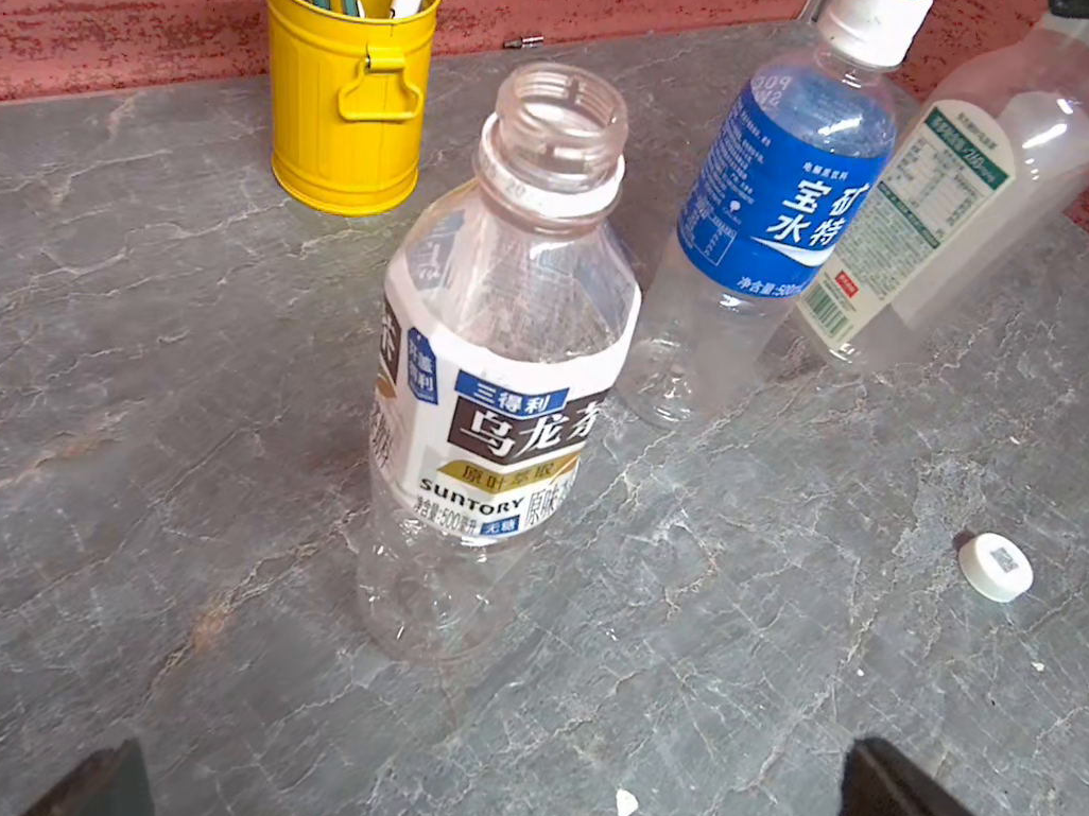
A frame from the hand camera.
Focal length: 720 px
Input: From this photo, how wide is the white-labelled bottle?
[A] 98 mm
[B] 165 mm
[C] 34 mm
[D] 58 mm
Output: [D]
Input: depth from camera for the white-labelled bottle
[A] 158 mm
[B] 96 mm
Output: [A]
